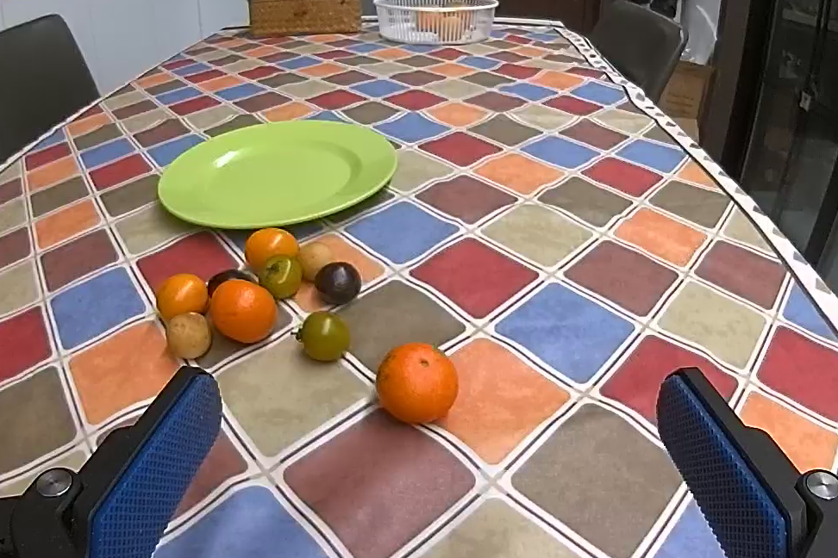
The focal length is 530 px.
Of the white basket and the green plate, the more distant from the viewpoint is the white basket.
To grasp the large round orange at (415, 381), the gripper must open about 39 mm.
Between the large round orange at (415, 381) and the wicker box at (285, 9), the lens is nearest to the large round orange.
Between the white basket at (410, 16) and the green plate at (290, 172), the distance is 617 mm.
